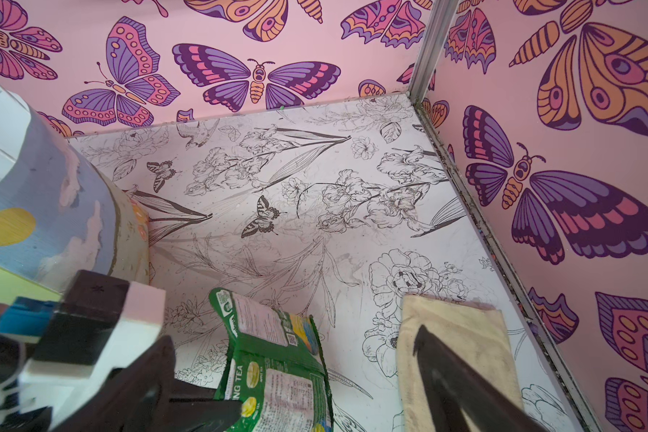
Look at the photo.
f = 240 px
the tan cloth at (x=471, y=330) less than 0.56 metres from the end effector fingertips
(Y/N)
Y
What is the distance between the camera and the teal packet in m? Digits only.
0.214
Report the horizontal and vertical correction that brings the gripper in line with the teal packet. Measure in m.
0.018 left, 0.126 down
